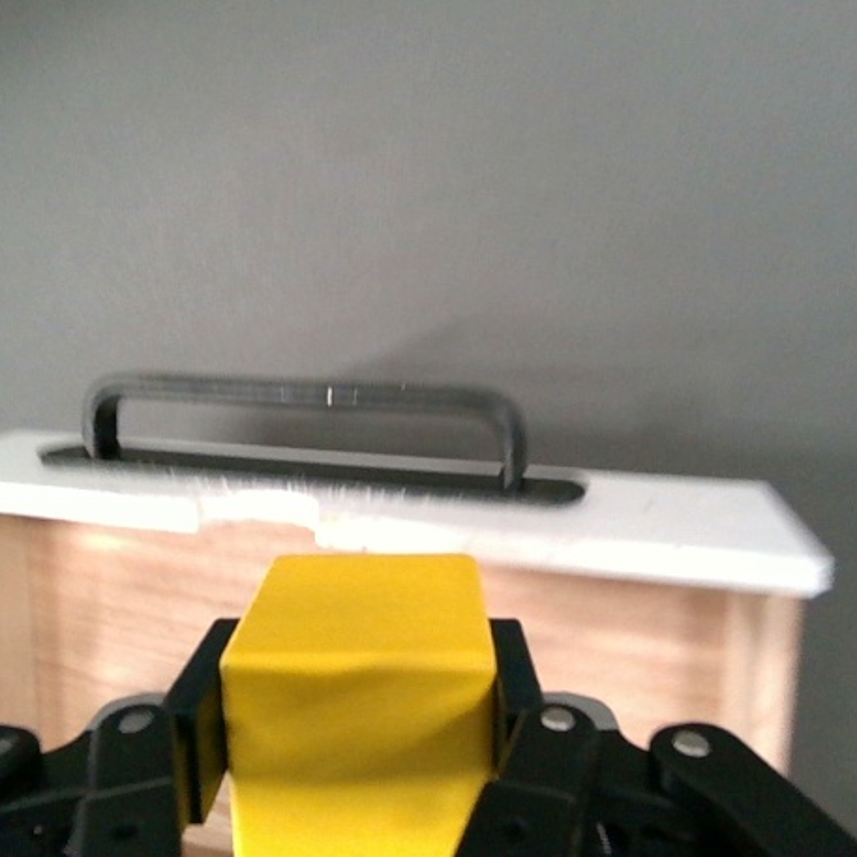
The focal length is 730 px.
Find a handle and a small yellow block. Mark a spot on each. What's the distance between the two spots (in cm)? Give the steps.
Handle: pixel (488, 405), depth ≈ 24.6 cm
Small yellow block: pixel (359, 670), depth ≈ 12.5 cm
Offset in the image plane ≈ 5.9 cm
Depth offset = 24.6 − 12.5 = 12.1 cm
Total distance = √(offset in the image plane² + depth offset²) = √(5.9² + 12.1²) = 13.5 cm
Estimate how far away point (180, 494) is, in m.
0.25
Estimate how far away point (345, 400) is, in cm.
26.0
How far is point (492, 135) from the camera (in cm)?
35.3
